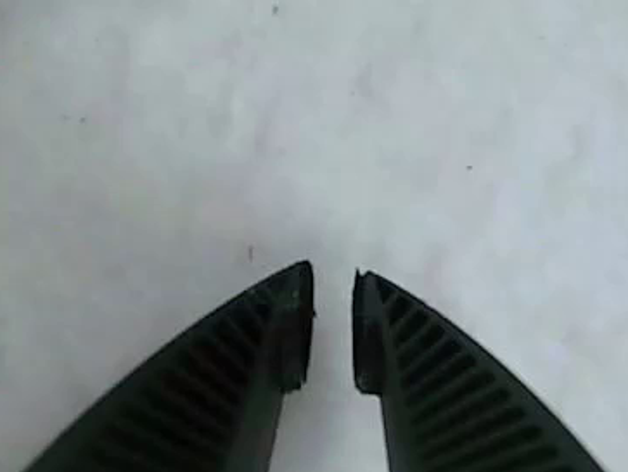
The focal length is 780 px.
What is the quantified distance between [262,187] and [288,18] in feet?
0.123

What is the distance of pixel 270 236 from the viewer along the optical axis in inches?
6.56

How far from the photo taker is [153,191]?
0.545 feet

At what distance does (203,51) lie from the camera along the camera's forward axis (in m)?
0.168

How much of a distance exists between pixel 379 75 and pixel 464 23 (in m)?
0.023

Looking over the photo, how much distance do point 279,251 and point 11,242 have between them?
5.4 centimetres

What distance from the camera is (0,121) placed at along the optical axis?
0.167 metres

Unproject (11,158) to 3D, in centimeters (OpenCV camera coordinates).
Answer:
(-6.2, -1.6, 16.6)

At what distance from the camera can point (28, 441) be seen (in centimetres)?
16.2

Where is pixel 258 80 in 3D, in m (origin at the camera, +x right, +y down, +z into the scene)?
(-0.012, -0.034, 0.168)

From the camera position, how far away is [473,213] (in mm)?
171

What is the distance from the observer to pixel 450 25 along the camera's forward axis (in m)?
0.172

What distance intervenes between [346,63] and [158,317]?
0.067m

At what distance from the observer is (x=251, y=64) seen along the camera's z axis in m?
0.168

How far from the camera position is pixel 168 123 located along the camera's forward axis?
0.167 m

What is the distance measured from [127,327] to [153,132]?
41 millimetres

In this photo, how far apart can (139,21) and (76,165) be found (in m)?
0.033

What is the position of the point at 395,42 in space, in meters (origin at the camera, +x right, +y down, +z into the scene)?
(0.018, -0.043, 0.171)
